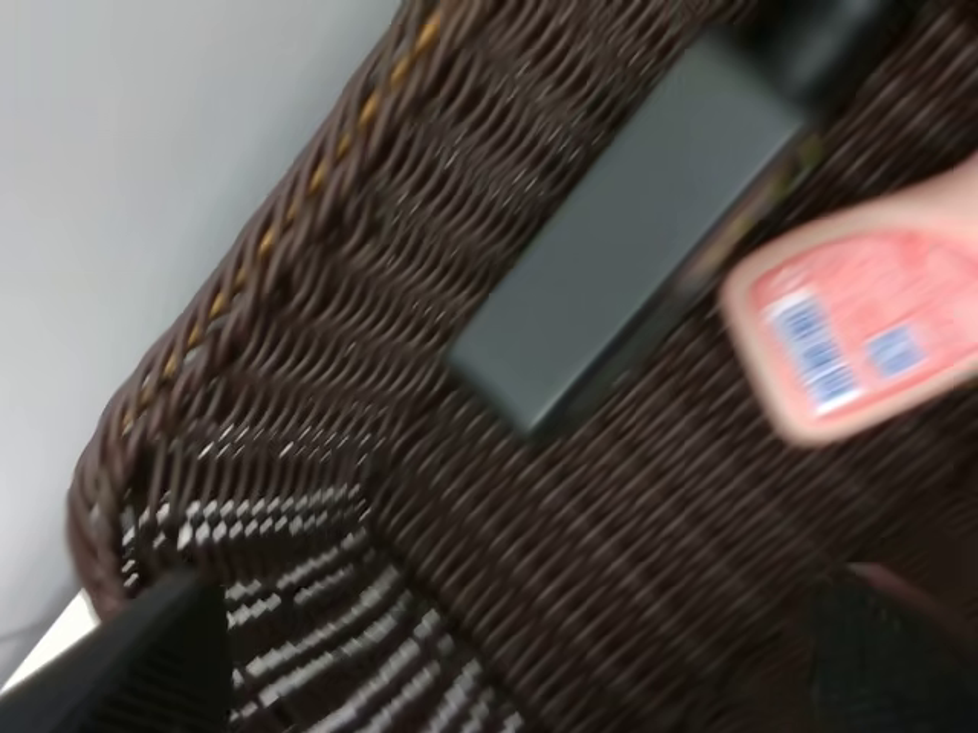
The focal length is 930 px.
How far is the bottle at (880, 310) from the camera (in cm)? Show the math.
Physical size ≈ 5.1 cm
Edges: (840, 212), (919, 404)
Size in pixels = √((919 - 840)² + (404 - 212)²) = 208 px
Depth = focal length · physical size / size in pixels = 930 · 5.1 / 208 = 22.8 cm
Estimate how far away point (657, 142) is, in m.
0.220
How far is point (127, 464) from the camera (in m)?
0.244
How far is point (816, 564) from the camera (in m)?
0.266
